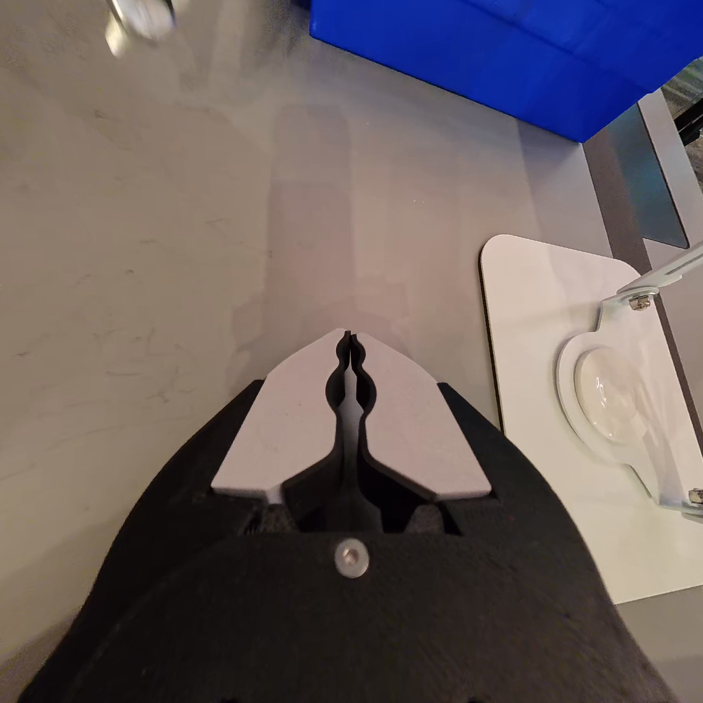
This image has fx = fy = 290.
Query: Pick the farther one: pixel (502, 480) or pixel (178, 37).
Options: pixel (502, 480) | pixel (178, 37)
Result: pixel (178, 37)
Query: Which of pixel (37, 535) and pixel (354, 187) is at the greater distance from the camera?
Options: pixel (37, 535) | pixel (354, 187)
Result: pixel (354, 187)
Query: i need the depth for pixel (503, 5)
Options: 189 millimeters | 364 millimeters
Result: 189 millimeters
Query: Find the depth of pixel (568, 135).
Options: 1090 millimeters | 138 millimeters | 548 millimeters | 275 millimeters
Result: 275 millimeters
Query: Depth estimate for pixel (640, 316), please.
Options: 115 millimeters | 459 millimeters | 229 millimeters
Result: 229 millimeters
